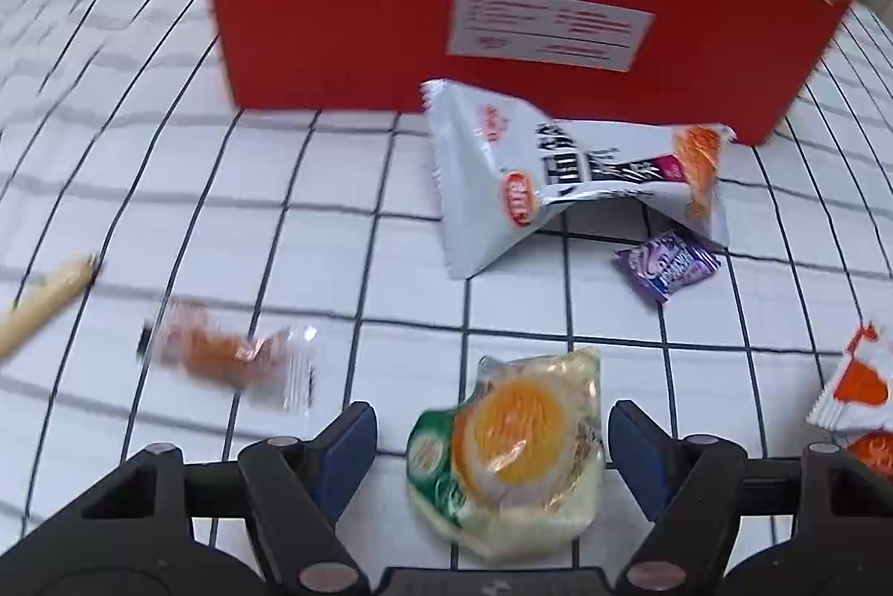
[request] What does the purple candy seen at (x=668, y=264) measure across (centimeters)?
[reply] 2.4 centimeters
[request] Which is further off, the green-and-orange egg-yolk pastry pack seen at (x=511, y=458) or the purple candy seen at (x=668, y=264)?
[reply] The purple candy
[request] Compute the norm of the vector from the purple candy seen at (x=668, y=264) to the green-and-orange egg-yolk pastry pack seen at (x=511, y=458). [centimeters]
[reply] 11.4 centimeters
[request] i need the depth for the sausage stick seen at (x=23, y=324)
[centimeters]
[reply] 16.0 centimeters
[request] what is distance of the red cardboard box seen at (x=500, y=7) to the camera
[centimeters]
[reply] 20.0 centimeters
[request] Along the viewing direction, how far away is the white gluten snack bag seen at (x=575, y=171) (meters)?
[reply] 0.192 meters
